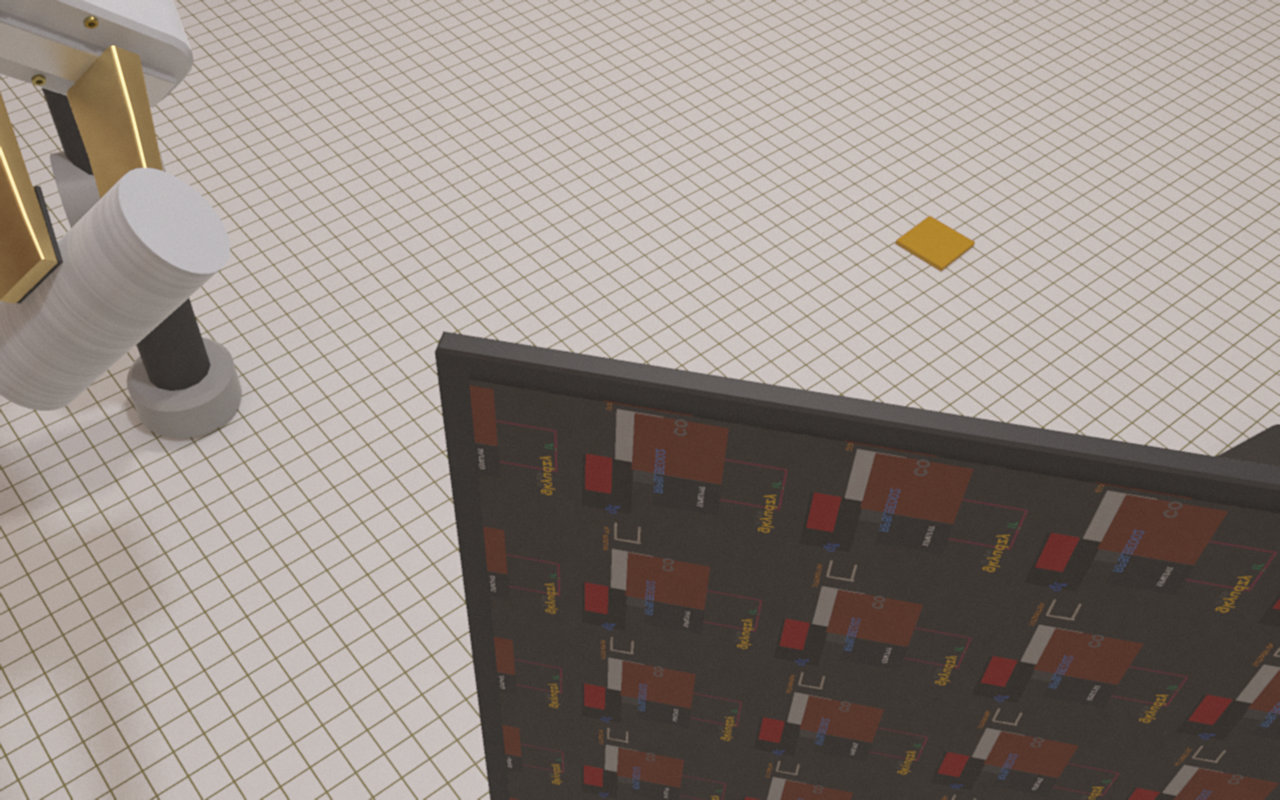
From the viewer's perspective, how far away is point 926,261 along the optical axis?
39.03 inches

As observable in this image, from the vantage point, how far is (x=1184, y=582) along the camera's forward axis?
33.9 cm

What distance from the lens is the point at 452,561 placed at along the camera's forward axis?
78.6 cm

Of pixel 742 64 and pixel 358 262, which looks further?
pixel 742 64

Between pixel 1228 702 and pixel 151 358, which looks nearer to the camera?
pixel 1228 702

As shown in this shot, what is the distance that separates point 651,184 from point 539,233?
0.367ft

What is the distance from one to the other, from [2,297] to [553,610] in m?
0.195

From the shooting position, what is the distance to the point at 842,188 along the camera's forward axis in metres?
1.052

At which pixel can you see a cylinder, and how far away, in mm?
(109,287), 372 mm

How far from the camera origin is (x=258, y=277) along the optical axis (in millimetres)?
954

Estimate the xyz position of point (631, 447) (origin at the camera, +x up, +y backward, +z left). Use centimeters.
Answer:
(-1.3, -34.1, 0.2)

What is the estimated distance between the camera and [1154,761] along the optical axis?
1.340 feet

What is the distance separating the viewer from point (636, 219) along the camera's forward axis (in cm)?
101.6

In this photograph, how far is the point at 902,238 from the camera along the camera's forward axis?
1004 mm

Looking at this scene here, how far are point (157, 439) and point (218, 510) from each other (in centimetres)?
7.9

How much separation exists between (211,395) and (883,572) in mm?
589

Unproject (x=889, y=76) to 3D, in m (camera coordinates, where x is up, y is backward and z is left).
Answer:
(0.302, -1.167, -0.233)

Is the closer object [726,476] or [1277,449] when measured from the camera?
[726,476]
